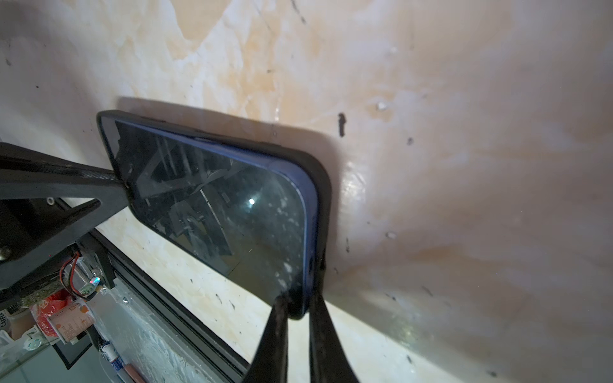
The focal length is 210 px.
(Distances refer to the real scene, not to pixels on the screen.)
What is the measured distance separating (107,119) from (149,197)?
46 mm

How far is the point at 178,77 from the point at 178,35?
0.052 feet

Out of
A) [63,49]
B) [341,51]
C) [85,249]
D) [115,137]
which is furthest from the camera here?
[85,249]

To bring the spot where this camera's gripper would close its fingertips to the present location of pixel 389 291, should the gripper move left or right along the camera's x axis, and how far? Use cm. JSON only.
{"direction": "right", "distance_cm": 3.6}

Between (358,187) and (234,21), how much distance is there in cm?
6.9

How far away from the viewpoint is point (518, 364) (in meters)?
0.066

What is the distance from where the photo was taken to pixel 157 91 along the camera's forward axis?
0.361 ft

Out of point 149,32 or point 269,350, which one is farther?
point 149,32

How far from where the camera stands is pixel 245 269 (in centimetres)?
10.2

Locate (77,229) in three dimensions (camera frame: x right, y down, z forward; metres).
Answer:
(-0.138, 0.028, 0.135)

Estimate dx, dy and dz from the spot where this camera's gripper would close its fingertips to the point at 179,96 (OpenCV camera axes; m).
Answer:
(-0.055, -0.089, 0.008)

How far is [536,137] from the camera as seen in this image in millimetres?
47

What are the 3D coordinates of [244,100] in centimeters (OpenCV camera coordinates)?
(-2.1, -3.0, 8.4)

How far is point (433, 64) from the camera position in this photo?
5.2 cm

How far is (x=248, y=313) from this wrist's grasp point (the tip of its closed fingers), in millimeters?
65

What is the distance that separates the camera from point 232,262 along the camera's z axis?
0.105 metres

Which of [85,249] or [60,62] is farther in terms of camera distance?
[85,249]

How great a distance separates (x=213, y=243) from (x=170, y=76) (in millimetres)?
78

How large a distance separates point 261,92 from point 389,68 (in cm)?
4.4

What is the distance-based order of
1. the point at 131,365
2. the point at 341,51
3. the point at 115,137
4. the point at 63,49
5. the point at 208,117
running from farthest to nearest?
the point at 131,365 → the point at 63,49 → the point at 115,137 → the point at 208,117 → the point at 341,51

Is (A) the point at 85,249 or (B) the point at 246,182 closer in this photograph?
(B) the point at 246,182

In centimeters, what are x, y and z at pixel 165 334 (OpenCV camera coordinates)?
(-15.0, 16.4, 24.6)

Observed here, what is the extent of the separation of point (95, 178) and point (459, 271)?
190 millimetres

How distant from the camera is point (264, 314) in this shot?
13.2 cm

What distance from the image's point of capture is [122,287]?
10.96 inches

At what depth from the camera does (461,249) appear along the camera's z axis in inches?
2.47

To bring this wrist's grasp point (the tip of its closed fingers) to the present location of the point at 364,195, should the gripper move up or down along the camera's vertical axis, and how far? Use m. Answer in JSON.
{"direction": "up", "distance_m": 0.046}
